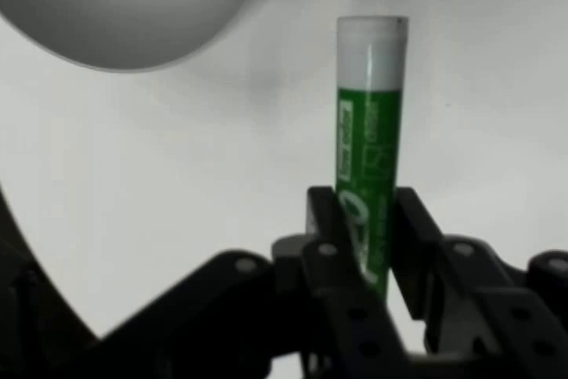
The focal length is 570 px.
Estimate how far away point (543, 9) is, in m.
0.303
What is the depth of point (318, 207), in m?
0.157
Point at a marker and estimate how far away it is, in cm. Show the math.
Pixel: (369, 137)
Opposite edges: (336, 158), (398, 159)
Span in pixels = √((398 - 336)² + (159 - 158)²) = 62 px
Physical span ≈ 1.6 cm
Depth = focal length × physical span / span in pixels = 570 × 1.6 / 62 = 14.7 cm
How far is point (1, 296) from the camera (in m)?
1.520
